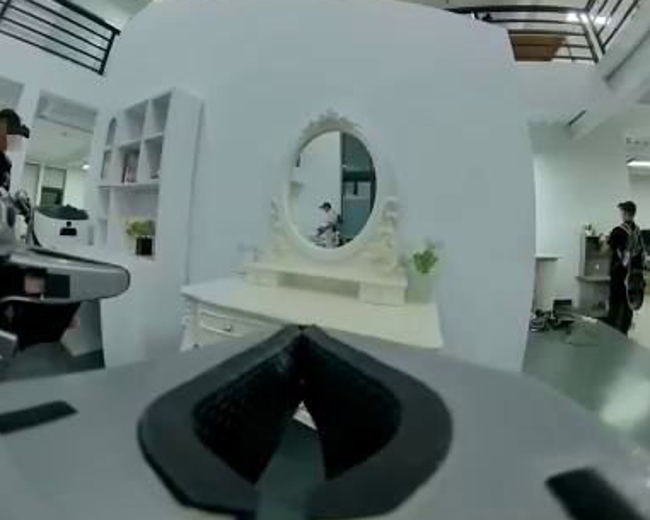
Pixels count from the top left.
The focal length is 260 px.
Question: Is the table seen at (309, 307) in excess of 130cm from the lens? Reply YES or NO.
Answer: NO

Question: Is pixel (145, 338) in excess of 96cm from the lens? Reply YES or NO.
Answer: YES

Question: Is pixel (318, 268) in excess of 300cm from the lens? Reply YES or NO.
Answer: NO

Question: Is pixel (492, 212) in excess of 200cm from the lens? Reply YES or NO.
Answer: NO

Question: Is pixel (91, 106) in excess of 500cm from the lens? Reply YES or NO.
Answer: NO

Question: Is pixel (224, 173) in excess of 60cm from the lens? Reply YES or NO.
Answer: YES

